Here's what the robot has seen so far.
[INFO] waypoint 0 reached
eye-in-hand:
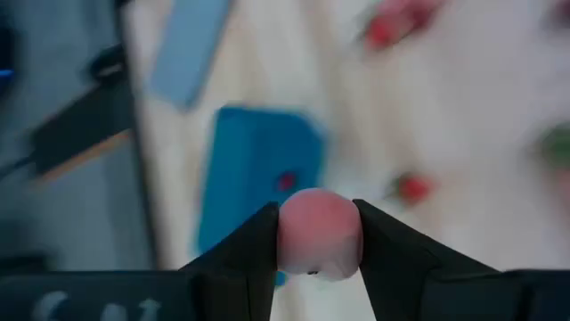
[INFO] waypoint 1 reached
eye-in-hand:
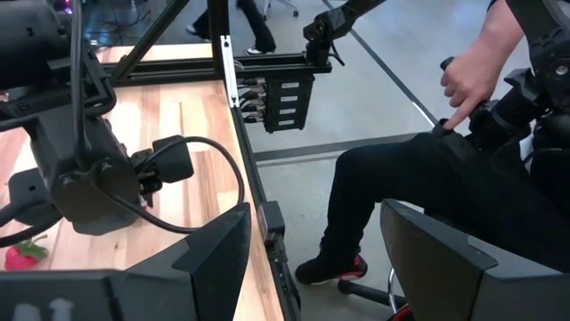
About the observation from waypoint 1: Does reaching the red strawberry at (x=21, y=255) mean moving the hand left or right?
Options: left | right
left
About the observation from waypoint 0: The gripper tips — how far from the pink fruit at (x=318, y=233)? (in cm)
2.0 centimeters
